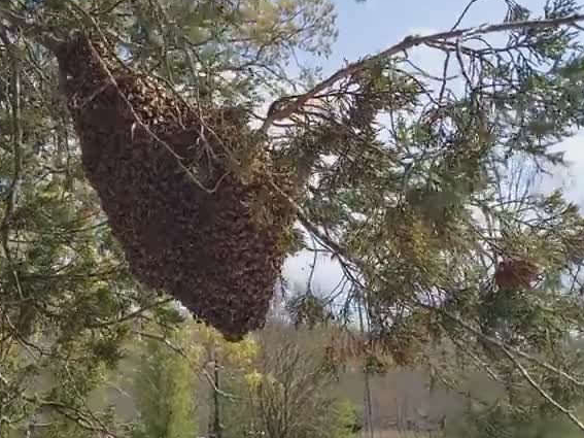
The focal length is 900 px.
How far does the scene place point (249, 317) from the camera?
1597 millimetres

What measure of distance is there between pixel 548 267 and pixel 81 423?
1.89 metres

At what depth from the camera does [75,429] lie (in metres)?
3.12

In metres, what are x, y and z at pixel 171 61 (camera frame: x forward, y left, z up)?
(2.12, 0.29, 0.37)

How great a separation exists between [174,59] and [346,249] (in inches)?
28.0

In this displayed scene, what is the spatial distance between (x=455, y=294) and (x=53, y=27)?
955 millimetres

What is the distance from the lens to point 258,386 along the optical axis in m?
7.73

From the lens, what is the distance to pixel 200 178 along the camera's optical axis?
1562mm

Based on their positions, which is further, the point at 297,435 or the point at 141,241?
the point at 297,435

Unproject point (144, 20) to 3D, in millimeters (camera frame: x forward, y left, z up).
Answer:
(1912, 315, 426)

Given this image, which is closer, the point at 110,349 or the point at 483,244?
the point at 483,244

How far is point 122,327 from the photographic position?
2901mm

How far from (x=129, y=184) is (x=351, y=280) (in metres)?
0.54

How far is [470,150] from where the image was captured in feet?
4.55

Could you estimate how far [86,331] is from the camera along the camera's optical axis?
9.43 ft

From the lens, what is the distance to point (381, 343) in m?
1.86

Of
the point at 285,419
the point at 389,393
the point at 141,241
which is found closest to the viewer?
the point at 141,241

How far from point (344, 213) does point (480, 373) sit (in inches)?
18.3

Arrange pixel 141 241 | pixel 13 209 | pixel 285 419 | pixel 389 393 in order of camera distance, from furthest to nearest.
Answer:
pixel 285 419 → pixel 389 393 → pixel 13 209 → pixel 141 241

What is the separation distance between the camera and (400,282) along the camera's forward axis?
1.73 m

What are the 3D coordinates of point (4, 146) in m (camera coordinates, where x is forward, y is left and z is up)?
(2.73, 0.88, 0.22)

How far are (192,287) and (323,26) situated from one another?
1.85 metres
